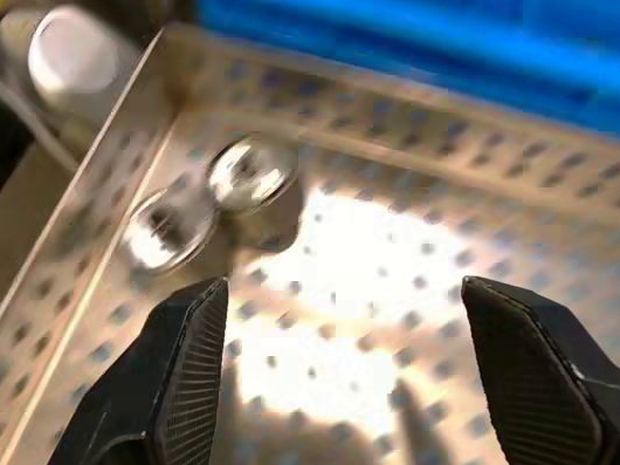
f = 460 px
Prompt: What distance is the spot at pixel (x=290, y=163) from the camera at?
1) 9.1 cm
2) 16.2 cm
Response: 2) 16.2 cm

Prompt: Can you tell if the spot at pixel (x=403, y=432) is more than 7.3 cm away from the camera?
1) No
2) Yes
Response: 2) Yes

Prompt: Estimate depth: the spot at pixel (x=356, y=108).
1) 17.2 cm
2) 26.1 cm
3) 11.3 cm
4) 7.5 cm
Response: 1) 17.2 cm

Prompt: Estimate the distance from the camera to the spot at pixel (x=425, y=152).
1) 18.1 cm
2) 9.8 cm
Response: 1) 18.1 cm

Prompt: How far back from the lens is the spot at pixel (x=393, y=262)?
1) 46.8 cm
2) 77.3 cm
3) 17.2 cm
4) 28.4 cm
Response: 3) 17.2 cm

